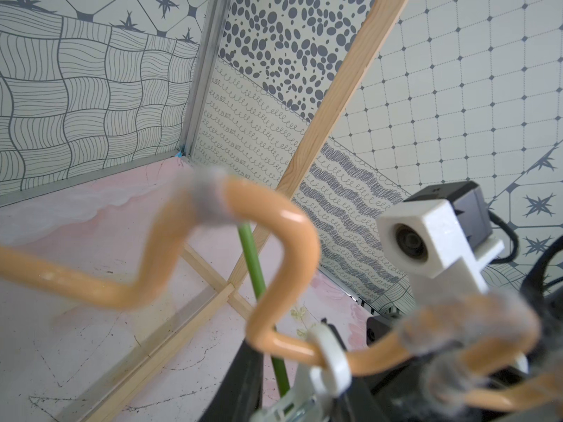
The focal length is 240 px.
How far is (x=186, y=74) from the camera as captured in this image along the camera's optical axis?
23.17 inches

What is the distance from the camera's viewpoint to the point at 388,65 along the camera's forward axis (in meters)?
0.432

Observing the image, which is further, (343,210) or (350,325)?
(343,210)

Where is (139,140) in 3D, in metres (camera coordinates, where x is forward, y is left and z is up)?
(0.591, 0.343, 0.161)

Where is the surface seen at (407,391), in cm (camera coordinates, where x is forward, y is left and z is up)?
(10.4, -5.6, -7.4)

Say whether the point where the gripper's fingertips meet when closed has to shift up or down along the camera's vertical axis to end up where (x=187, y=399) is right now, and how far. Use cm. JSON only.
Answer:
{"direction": "down", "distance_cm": 18.7}

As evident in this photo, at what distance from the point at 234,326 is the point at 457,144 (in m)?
0.514

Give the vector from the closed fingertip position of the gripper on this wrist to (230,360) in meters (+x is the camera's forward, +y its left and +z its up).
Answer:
(0.285, 0.083, -0.171)

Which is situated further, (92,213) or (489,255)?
(92,213)

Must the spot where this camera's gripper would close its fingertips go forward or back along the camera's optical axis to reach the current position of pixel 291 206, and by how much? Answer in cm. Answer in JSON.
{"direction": "back", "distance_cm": 3.8}

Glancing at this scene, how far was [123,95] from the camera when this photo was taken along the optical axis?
1.600ft

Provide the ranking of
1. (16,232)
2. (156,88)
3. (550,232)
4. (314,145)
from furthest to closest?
1. (156,88)
2. (550,232)
3. (16,232)
4. (314,145)

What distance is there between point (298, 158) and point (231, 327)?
30.0 centimetres

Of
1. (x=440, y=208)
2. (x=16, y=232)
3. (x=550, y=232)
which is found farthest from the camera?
(x=550, y=232)

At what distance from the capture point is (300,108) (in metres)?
0.542

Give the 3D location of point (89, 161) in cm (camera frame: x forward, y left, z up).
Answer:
(51.3, 40.1, 9.8)

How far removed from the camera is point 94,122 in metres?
0.475

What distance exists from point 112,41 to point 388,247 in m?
0.540

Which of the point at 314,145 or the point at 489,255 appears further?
the point at 314,145

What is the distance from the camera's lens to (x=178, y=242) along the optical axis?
0.068m

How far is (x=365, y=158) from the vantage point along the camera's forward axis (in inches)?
20.40

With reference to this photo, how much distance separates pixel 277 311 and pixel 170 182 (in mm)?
594

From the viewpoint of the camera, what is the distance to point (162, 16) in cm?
46.1

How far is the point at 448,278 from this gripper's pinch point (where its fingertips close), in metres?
0.083

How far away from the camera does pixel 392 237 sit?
124mm

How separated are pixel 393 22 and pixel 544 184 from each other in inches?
17.11

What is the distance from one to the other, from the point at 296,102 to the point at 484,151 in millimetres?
383
